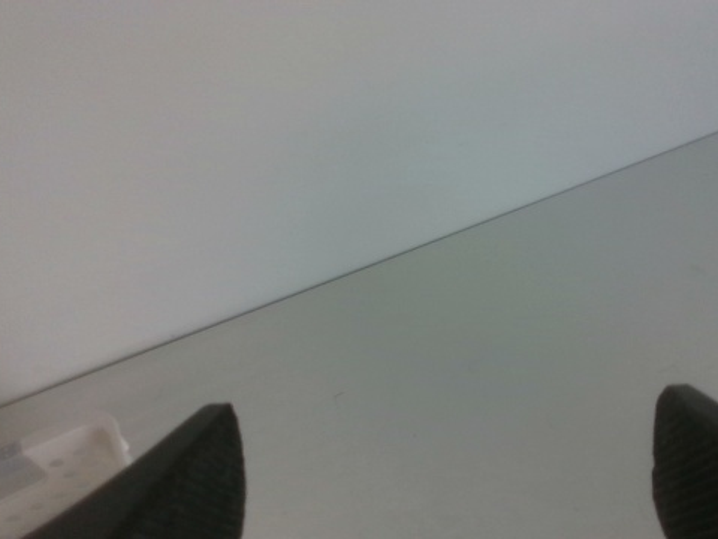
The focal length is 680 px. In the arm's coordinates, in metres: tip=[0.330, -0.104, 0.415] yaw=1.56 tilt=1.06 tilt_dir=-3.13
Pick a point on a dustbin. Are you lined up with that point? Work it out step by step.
Dustbin: at (44, 455)
Where the gripper would land if lowered vertically: below the image
Error right in the image ≈ -0.253 m
Error up in the image ≈ 0.129 m
Image right, in the arm's axes = (cos(yaw), sin(yaw)) = (cos(1.56), sin(1.56)) = (0.011, 1.000)
Image up, in the arm's axes = (-sin(yaw), cos(yaw)) = (-1.000, 0.011)
Move = error right * image right + error up * image up = -0.253 * (0.011, 1.000) + 0.129 * (-1.000, 0.011) = (-0.132, -0.252) m
New position = tip + move = (0.330, -0.104) + (-0.132, -0.252) = (0.198, -0.356) m
Distance to move = sqrt((-0.132)^2 + (-0.252)^2) = 0.284 m
Lined up (within 0.02 m)? 0.284 >= 0.02, so no
